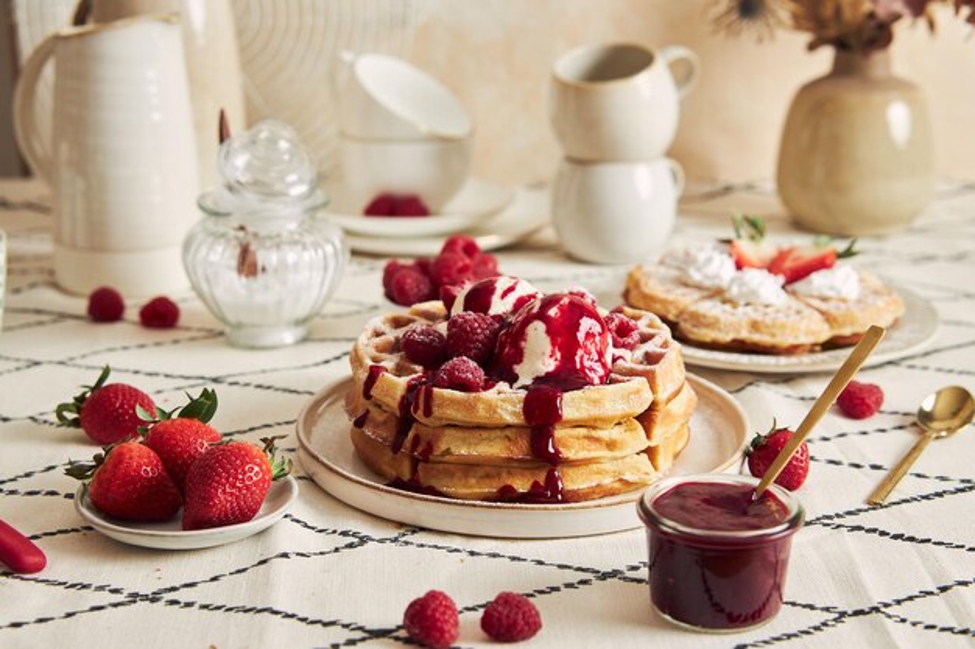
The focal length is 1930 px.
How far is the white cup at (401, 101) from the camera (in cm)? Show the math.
Endpoints: (337, 111), (469, 115)
True size ≈ 10.0 cm
Apparent size = sqrt((469 - 337)^2 + (115 - 111)^2) = 132 px
Depth = focal length * true size / apparent size = 1930 * 10.0 / 132 = 146.2 cm
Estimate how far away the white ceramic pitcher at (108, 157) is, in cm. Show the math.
Endpoints: (94, 24), (127, 299)
True size ≈ 18.6 cm
Apparent size = sqrt((127 - 94)^2 + (299 - 24)^2) = 277 px
Depth = focal length * true size / apparent size = 1930 * 18.6 / 277 = 129.6 cm
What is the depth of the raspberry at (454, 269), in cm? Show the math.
Endpoints: (430, 268), (472, 268)
True size ≈ 2.7 cm
Apparent size = 472 - 430 = 42 px
Depth = focal length * true size / apparent size = 1930 * 2.7 / 42 = 124.1 cm
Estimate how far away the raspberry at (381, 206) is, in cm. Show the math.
Endpoints: (363, 209), (394, 209)
True size ≈ 2.3 cm
Apparent size = 394 - 363 = 31 px
Depth = focal length * true size / apparent size = 1930 * 2.3 / 31 = 143.2 cm
